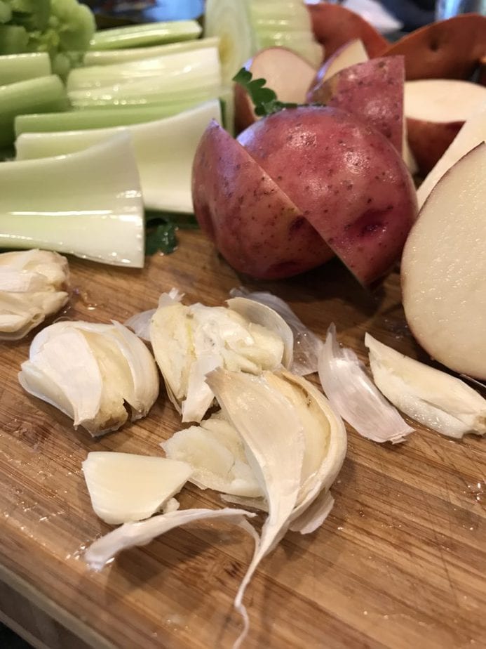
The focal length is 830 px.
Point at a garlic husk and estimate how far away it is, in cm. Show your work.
Position in the image: (282, 450)
Edge pixels: (240, 642), (276, 372)
Size in pixels = √((276 − 240)² + (642 − 372)²) = 272 px
Physical size ≈ 5.7 cm
Distance = focal length × physical size ÷ size in pixels = 830 × 5.7 ÷ 272 = 17.4 cm
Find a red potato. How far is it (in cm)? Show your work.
Position in the image: (340, 182)
Edge pixels: (275, 113), (400, 252)
Size in pixels = √((400 − 275)² + (252 − 113)²) = 187 px
Physical size ≈ 4.7 cm
Distance = focal length × physical size ÷ size in pixels = 830 × 4.7 ÷ 187 = 20.9 cm
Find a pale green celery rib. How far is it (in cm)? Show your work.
Position in the image: (149, 150)
Edge pixels: (15, 145), (193, 156)
Size in pixels = √((193 − 15)² + (156 − 145)²) = 178 px
Physical size ≈ 5.8 cm
Distance = focal length × physical size ÷ size in pixels = 830 × 5.8 ÷ 178 = 27.0 cm
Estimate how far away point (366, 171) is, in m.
0.207
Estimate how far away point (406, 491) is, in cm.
17.9
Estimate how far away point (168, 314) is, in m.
0.207
